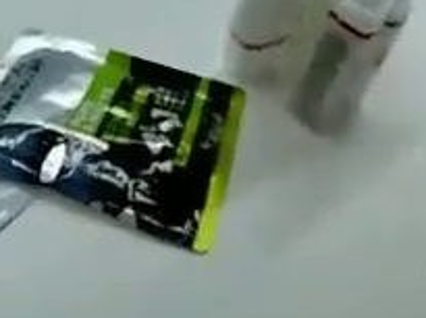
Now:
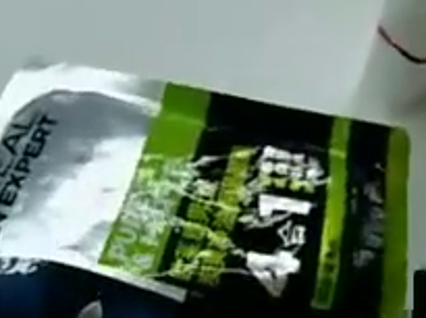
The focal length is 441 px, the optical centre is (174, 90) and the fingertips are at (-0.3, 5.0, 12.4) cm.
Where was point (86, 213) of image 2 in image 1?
[60, 105]
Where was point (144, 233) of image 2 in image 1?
[89, 117]
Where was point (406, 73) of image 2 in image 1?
[247, 56]
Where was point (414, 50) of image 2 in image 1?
[246, 40]
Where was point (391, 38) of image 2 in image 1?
[234, 32]
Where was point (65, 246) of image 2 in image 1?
[47, 119]
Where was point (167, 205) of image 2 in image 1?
[103, 107]
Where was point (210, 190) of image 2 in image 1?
[126, 103]
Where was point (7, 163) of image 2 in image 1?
[15, 80]
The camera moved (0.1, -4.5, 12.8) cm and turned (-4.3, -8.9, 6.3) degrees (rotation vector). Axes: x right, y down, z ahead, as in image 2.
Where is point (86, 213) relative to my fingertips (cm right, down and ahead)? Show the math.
In image 1: (60, 105)
Lens distortion: small
Without the rotation = (60, 105) rotated by (4.3, 8.9, -6.3) degrees = (131, 80)
Parallax in y = 80 - 213 = -133 px
Pixels from centre = 80 - 90 = -10 px
Depth = (focal length × move down - pixels from centre × move ahead) / parallax = (441 × (-4.5) - (-10) × 12.8) / (-133) = (-1984.5 - (-128)) / (-133) = -1856.5 / (-133) = 14.0 cm
Right of the camera ≈ -2.9 cm
Down from the camera ≈ 4.0 cm
Offset = (right, down, depth) - fingertips = (-2.9, 4.0, 14.0) - (-0.3, 5.0, 12.4) = (-2.6, -1.0, 1.6) cm
Is that point where the fingertips would close? maybe
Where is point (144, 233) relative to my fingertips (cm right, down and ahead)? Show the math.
In image 1: (89, 117)
Lens distortion: small
Without the rotation = (89, 117) rotated by (4.3, 8.9, -6.3) degrees = (160, 89)
Parallax in y = 89 - 233 = -144 px
Pixels from centre = 89 - 90 = -1 px
Depth = (focal length × move down - pixels from centre × move ahead) / parallax = (441 × (-4.5) - (-1) × 12.8) / (-144) = (-1984.5 - (-12.8)) / (-144) = -1971.7 / (-144) = 13.7 cm
Right of the camera ≈ -1.0 cm
Down from the camera ≈ 4.6 cm
Offset = (right, down, depth) - fingertips = (-1.0, 4.6, 13.7) - (-0.3, 5.0, 12.4) = (-0.7, -0.4, 1.3) cm
Is that point where the fingertips would close? maybe
